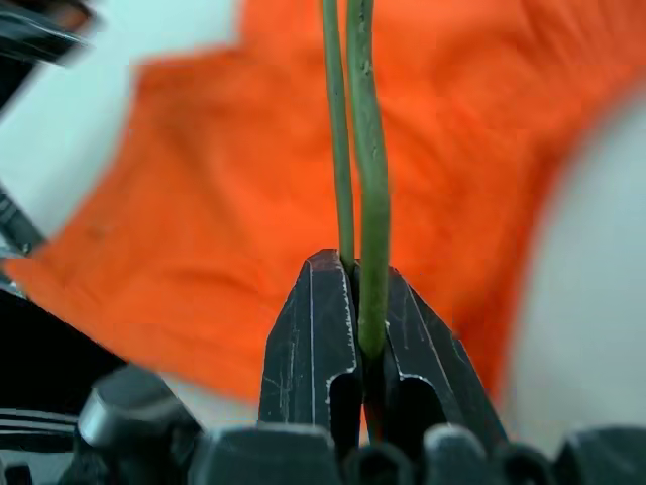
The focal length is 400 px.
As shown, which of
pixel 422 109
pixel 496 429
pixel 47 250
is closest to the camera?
pixel 496 429

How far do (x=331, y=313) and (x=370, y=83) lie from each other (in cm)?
3.7

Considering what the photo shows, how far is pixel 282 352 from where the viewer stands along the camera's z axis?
64 mm

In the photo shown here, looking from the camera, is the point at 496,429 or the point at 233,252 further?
the point at 233,252

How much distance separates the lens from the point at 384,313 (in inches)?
2.51

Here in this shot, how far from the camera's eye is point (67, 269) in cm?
28.2

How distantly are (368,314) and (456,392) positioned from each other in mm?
17

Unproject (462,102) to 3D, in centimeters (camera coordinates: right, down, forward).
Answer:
(7.3, -7.0, 20.1)

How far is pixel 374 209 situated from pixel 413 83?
16.6cm

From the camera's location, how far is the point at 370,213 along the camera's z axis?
6.0cm

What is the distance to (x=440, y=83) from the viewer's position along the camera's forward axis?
205mm

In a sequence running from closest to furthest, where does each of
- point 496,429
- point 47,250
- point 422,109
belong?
1. point 496,429
2. point 422,109
3. point 47,250

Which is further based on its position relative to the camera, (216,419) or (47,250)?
(47,250)

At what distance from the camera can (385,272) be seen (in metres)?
0.063

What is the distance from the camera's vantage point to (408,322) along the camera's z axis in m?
0.067

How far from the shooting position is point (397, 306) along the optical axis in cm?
6.9

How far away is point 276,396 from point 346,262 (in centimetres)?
3.3

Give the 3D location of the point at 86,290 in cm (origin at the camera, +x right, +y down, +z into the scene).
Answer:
(-15.8, 3.5, 27.0)

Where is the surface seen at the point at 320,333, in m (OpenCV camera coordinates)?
(0.000, 0.015, 0.064)

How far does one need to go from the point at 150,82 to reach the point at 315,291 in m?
0.317

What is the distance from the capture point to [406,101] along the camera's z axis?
0.647 ft

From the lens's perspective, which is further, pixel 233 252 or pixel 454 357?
pixel 233 252
